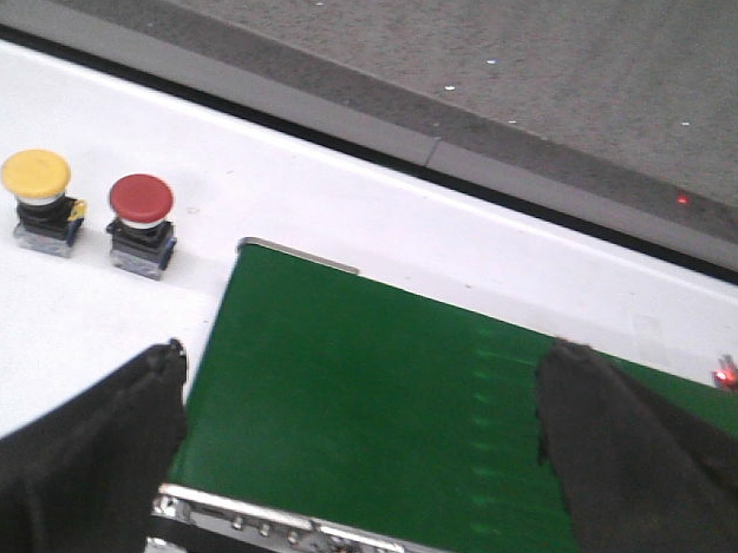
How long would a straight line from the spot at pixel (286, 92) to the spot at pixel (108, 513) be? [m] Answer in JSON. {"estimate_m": 0.449}
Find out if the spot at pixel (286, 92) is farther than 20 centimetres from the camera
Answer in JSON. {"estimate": true}
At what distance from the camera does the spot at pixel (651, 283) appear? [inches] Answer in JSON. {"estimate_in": 22.1}
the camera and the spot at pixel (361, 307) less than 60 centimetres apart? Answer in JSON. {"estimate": true}
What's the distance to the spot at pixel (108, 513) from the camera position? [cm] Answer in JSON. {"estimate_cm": 8.5}
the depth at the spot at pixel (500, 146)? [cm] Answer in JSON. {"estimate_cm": 49.3}
